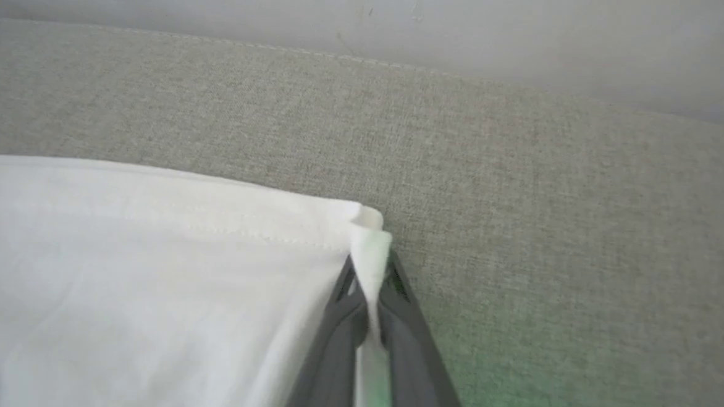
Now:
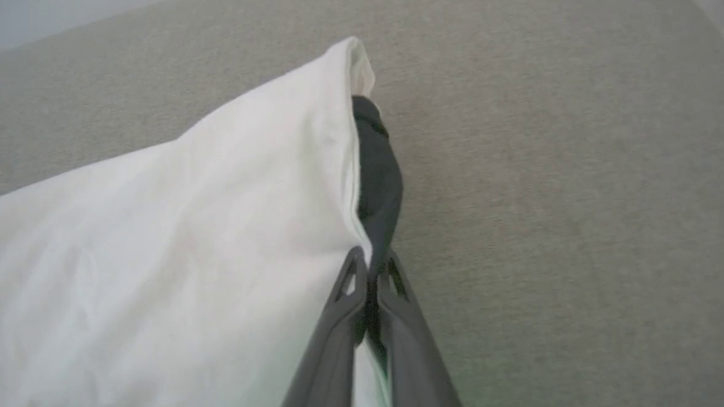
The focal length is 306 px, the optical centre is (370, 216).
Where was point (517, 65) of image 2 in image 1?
out of view
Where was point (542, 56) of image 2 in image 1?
out of view
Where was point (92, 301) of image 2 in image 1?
out of view
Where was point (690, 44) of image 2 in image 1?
out of view
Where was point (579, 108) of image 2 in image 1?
out of view
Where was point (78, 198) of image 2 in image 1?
out of view
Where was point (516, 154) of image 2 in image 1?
out of view
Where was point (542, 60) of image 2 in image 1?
out of view
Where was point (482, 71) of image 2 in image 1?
out of view
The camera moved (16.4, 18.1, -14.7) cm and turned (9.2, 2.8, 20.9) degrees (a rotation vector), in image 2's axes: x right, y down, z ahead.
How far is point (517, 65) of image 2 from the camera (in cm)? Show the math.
Same point in image 1: out of view, so can't triangulate
Estimated depth ≈ 19.3 cm
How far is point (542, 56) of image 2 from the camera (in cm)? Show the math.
Same point in image 1: out of view, so can't triangulate
Estimated depth ≈ 19.5 cm
